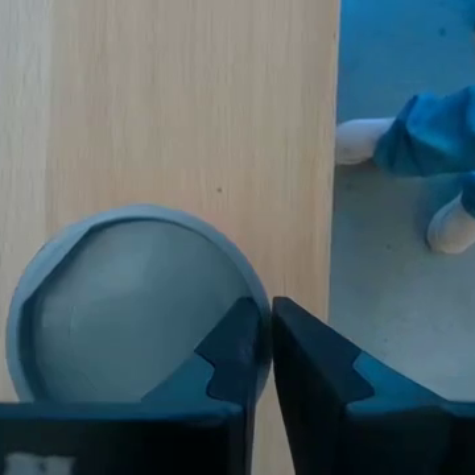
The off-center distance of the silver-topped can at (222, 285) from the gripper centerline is 1 cm to the left.
